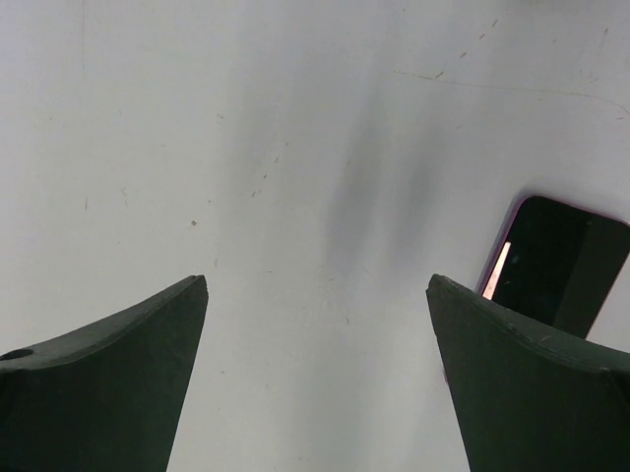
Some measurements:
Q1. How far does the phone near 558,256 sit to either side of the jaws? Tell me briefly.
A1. Around 15.8 cm right.

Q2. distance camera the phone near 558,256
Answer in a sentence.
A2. It's roughly 25.0 cm from the lens.

